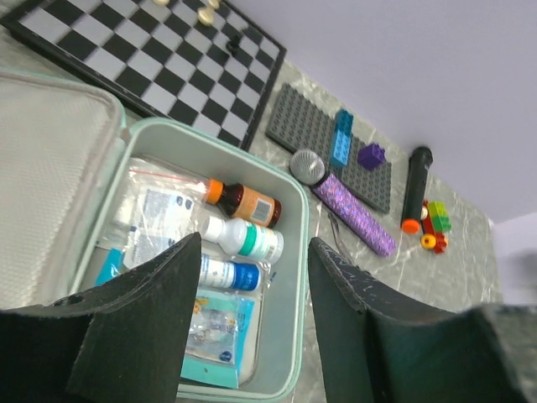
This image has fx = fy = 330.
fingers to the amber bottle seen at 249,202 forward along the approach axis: 181 mm.
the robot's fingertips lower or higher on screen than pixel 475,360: Higher.
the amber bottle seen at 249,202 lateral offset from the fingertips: Left 19 mm.
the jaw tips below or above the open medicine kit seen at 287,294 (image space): Above.
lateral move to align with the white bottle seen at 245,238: Left 22 mm.
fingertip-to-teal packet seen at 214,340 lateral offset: Left 51 mm.
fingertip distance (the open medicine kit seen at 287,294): 245 mm.
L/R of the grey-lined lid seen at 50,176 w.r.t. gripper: Left.
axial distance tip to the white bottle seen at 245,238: 134 mm.
